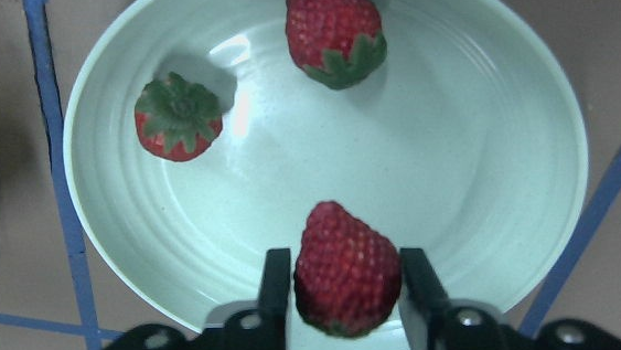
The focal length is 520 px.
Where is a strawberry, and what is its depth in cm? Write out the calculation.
Position in the image: (349, 268)
Edges: (327, 332), (364, 223)
Size in the image = √((364 − 327)² + (332 − 223)²) = 115 px
Physical size ≈ 3.1 cm
Depth = focal length × physical size / size in the image = 520 × 3.1 / 115 = 14.0 cm
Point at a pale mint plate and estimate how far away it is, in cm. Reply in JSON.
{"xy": [457, 151], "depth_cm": 20.5}
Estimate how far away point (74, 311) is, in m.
0.290
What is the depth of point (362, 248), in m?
0.137
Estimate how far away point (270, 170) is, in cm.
21.7
